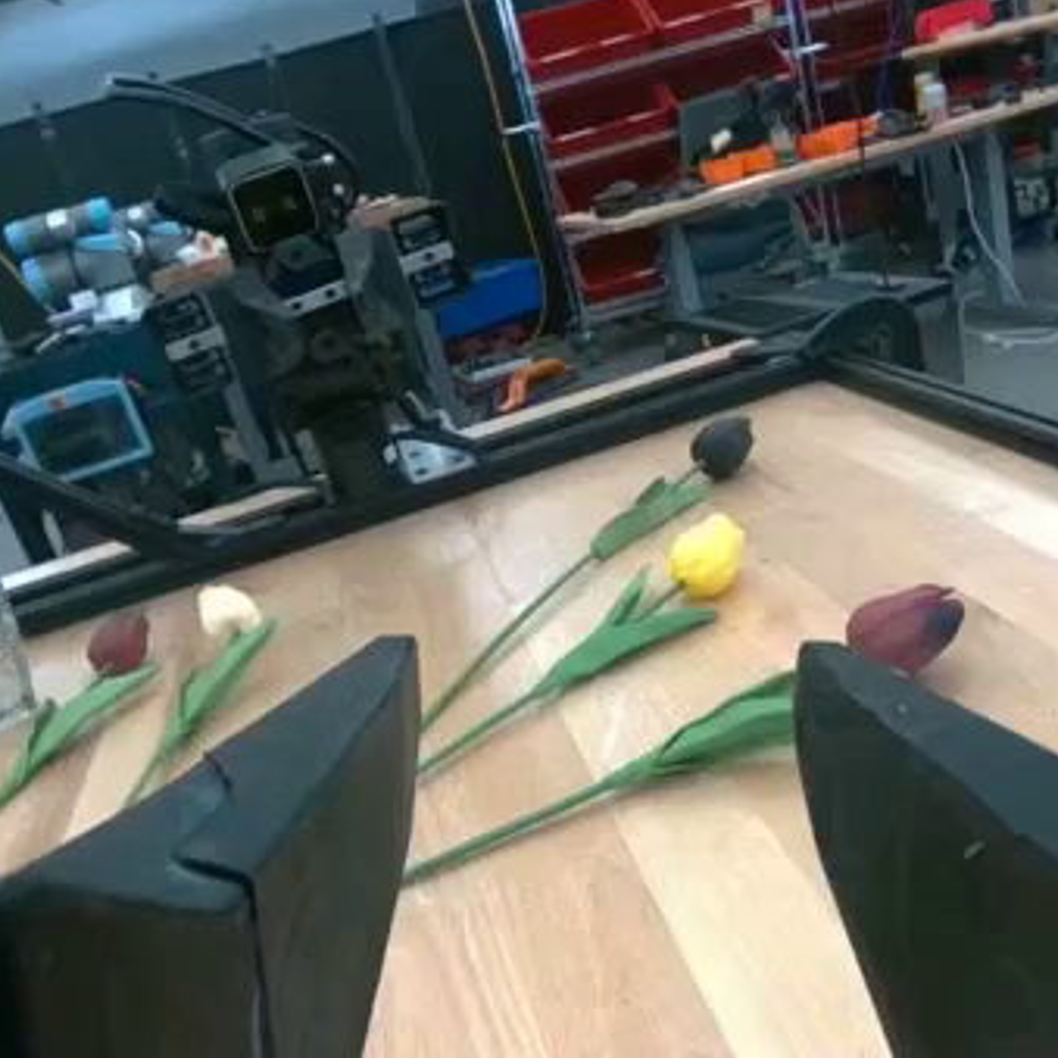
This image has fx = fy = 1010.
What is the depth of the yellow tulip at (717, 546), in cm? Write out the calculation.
Physical span ≈ 4.2 cm
Endpoints: (681, 583), (739, 526)
Span in the image = √((739 - 681)² + (583 - 526)²) = 81 px
Distance = focal length · physical span / span in the image = 1010 · 4.2 / 81 = 52.4 cm
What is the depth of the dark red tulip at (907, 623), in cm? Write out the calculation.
Physical span ≈ 2.9 cm
Endpoints: (882, 598), (937, 653)
Span in the image = √((937 - 882)² + (653 - 598)²) = 78 px
Distance = focal length · physical span / span in the image = 1010 · 2.9 / 78 = 37.6 cm
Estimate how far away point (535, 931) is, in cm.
33.5
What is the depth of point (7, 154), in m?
4.440
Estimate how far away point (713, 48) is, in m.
4.190
